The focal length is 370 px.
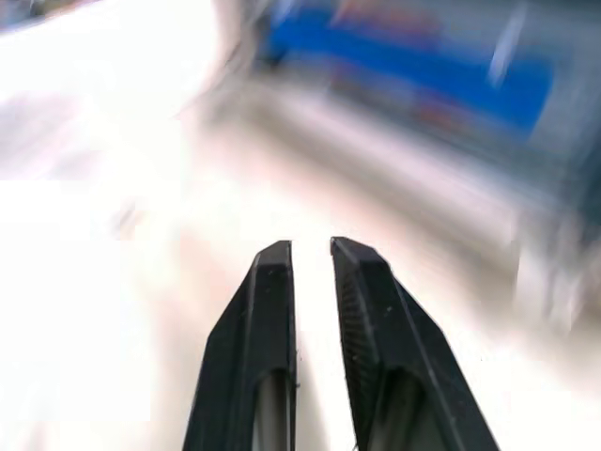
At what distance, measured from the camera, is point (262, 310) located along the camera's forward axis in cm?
6.5

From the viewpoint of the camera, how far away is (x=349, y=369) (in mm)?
71

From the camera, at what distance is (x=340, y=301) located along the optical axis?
8.7 centimetres

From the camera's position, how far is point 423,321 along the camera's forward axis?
66 millimetres

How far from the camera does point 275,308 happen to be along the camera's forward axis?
6.6 centimetres

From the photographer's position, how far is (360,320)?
0.218 feet

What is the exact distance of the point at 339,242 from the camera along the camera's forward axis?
3.64 inches
